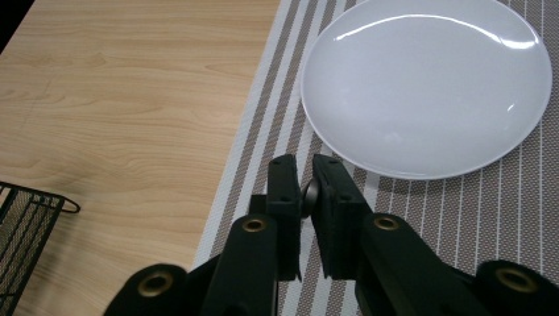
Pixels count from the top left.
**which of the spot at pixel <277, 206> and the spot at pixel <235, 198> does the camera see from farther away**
The spot at pixel <235, 198>

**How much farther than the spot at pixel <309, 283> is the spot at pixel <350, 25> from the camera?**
0.065 m

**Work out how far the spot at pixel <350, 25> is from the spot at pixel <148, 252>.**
0.313 m

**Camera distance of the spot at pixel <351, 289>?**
0.227 m

